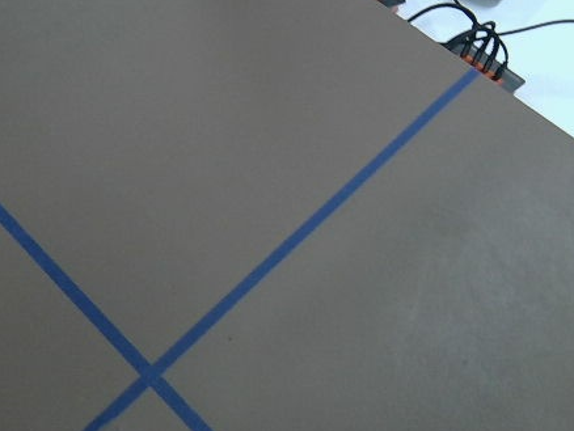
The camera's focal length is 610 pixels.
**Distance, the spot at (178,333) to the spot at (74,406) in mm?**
84 mm

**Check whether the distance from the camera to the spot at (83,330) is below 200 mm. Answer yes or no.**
no

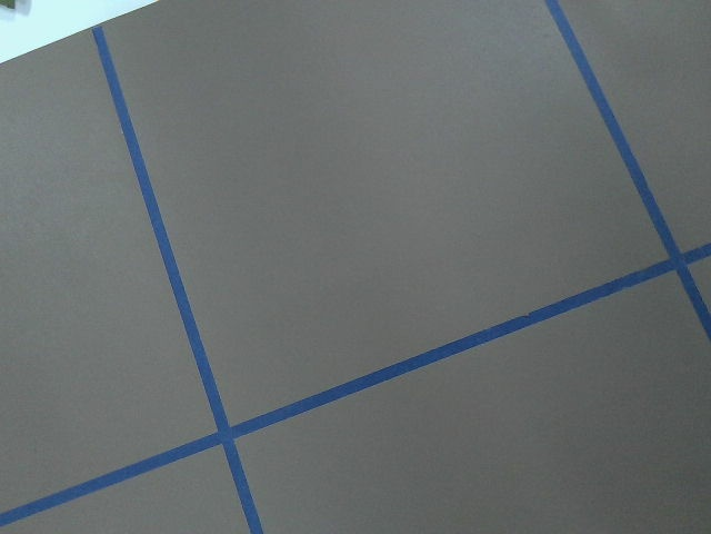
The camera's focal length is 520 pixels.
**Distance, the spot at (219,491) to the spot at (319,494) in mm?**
82 mm

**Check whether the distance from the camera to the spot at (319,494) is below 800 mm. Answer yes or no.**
yes

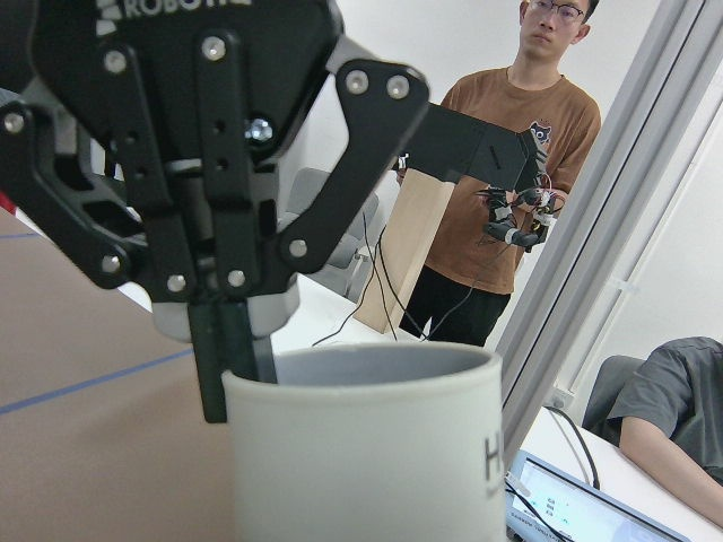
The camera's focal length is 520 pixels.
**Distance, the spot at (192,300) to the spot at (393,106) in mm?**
72 mm

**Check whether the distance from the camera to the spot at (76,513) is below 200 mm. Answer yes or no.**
no

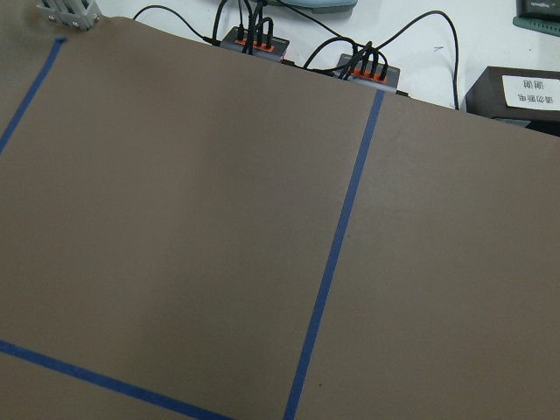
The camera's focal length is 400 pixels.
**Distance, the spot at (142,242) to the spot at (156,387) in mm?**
144 mm

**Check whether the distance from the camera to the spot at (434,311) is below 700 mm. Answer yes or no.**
yes

